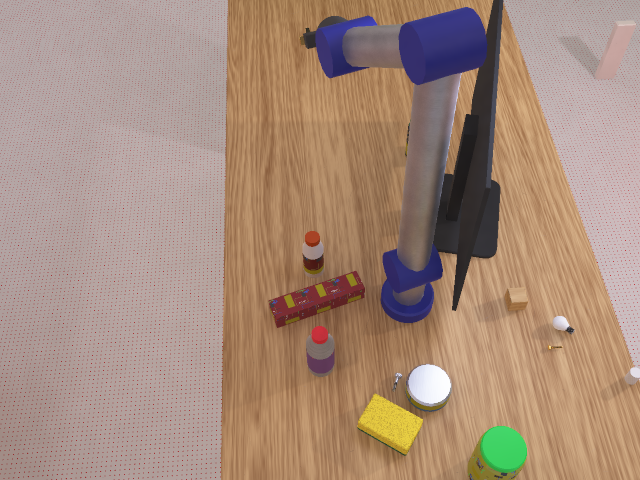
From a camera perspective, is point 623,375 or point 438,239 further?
point 438,239

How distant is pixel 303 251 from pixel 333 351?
0.747ft

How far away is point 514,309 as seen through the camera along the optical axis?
1409 millimetres

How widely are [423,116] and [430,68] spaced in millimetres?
108

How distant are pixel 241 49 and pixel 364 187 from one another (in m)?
0.59

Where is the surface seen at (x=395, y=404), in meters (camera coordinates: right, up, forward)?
(0.138, -0.300, 1.268)

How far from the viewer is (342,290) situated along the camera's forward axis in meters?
1.40

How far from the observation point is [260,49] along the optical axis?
6.229 feet

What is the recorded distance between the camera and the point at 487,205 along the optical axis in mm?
1559

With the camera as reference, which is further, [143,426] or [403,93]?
[143,426]

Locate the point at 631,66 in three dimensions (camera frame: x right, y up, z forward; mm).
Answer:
(1439, 801, 3208)

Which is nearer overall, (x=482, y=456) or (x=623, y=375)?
(x=482, y=456)

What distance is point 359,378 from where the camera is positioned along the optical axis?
1333mm

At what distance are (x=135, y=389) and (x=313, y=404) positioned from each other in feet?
3.95

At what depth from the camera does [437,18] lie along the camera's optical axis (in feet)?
2.91

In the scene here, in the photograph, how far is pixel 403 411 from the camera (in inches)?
49.53

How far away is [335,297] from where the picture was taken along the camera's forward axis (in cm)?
139.3
